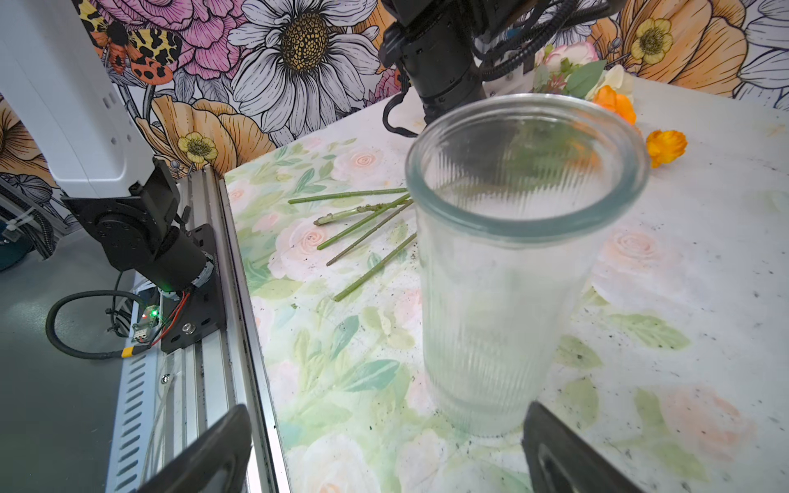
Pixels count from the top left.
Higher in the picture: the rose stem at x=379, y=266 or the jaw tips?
In the picture, the rose stem at x=379, y=266 appears higher than the jaw tips.
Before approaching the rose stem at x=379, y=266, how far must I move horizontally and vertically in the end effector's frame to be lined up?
Move the gripper 0.2 inches left and 2.6 inches down.
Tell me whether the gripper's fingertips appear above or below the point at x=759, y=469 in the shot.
In the shot, the gripper's fingertips are above the point at x=759, y=469.
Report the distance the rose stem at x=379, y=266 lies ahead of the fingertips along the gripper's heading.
Looks like 9.1 inches.
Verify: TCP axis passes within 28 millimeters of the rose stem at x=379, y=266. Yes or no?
No
